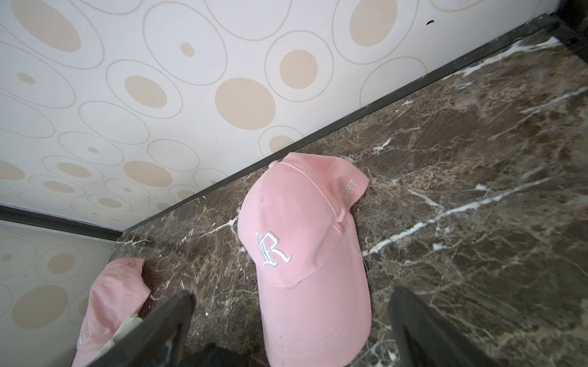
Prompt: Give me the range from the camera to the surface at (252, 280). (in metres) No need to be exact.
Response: around 0.33m

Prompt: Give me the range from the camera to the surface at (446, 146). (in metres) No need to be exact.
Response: around 0.24m

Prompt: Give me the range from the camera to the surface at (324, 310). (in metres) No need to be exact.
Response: around 0.22m

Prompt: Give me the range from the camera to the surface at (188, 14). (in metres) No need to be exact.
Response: around 0.25m

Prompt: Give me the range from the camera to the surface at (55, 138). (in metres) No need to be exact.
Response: around 0.40m

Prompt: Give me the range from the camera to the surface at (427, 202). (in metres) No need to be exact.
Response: around 0.23m

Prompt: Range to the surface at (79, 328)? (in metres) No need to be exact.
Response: around 0.65m

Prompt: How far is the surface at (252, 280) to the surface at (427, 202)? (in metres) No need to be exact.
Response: around 0.27m

